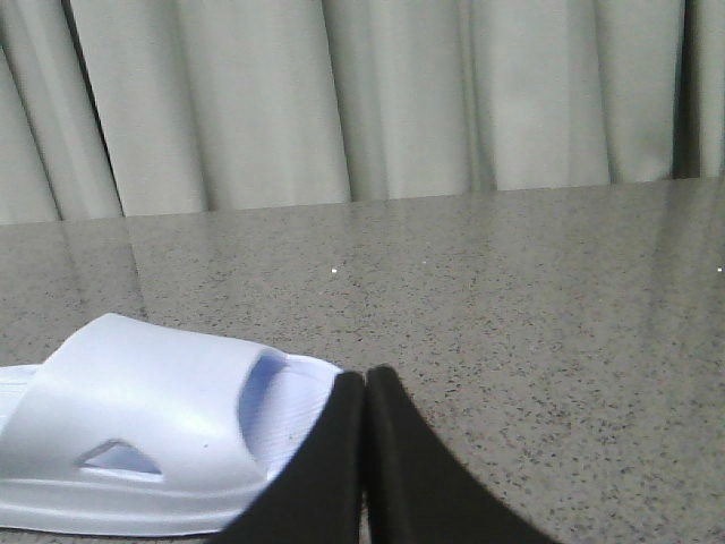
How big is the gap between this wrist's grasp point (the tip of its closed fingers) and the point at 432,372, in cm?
19.1

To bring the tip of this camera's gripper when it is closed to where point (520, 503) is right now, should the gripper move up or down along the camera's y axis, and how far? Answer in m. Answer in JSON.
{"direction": "down", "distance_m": 0.062}

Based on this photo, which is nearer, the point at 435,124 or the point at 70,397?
the point at 70,397

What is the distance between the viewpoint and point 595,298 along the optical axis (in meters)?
0.369

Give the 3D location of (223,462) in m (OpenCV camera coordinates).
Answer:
(-0.051, 0.073, 0.201)

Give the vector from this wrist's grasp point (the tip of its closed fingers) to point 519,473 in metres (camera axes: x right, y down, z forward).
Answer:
(0.062, 0.056, 0.113)

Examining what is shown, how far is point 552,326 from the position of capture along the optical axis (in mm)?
338

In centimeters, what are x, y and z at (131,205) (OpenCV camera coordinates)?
(-27.1, -6.3, 64.4)

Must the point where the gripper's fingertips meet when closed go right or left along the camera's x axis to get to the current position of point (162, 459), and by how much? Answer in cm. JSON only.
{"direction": "left", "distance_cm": 7.5}

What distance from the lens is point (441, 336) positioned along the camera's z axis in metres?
0.338

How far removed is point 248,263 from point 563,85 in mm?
380

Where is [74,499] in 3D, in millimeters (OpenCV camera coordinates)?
(-110, 90, 211)

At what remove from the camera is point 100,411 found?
0.208m

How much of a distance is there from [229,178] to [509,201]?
0.322 metres

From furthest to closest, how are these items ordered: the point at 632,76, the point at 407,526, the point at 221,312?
the point at 632,76
the point at 221,312
the point at 407,526

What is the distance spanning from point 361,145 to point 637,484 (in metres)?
0.485

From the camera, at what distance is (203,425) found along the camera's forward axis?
0.681ft

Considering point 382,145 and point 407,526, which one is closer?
point 407,526

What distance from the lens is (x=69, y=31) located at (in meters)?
0.588

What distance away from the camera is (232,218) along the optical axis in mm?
613

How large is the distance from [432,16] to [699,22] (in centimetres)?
29.3

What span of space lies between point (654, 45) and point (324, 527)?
0.676 metres

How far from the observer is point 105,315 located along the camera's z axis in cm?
26.2

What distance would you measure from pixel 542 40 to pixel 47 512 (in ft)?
1.894

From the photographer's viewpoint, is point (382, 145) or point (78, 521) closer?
point (78, 521)

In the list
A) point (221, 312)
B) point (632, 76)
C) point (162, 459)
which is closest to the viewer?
point (162, 459)

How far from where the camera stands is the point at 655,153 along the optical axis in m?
0.651
